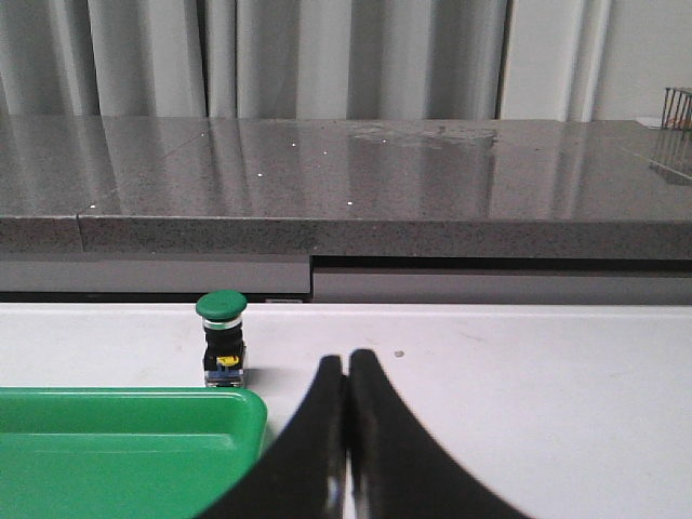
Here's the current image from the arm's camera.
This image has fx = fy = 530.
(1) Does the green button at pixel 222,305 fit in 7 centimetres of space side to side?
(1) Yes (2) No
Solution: 1
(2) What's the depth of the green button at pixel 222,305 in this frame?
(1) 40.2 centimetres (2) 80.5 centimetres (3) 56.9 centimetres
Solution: 1
